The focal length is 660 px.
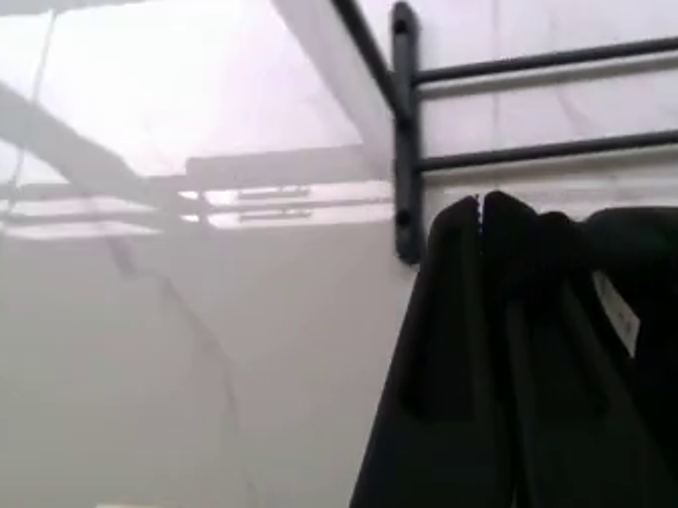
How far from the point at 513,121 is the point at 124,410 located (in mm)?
675

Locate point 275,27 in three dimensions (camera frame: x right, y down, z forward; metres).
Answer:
(-0.100, -0.369, 1.077)

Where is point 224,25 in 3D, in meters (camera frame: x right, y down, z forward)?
(-0.185, -0.380, 1.107)

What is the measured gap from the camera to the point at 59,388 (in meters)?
0.992

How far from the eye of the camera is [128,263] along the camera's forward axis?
3.348 ft

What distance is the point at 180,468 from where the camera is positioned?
0.899 metres

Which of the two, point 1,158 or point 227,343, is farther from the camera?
point 1,158

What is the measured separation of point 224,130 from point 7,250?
389 mm

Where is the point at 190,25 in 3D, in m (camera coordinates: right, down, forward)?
(-0.244, -0.384, 1.128)

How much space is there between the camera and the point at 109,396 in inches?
37.95

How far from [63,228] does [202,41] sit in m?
0.372

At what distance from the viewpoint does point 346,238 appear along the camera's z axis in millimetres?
930

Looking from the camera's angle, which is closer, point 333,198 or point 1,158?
point 333,198

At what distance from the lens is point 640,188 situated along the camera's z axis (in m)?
0.827

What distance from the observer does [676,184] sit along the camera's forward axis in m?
0.815

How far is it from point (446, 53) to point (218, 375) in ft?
1.877

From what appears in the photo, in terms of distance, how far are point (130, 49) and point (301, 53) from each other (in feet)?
1.016

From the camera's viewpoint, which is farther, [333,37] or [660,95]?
[333,37]

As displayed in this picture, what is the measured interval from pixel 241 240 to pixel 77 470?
1.238ft

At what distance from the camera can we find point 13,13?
1.252 m

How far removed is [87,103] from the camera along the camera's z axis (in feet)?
3.729
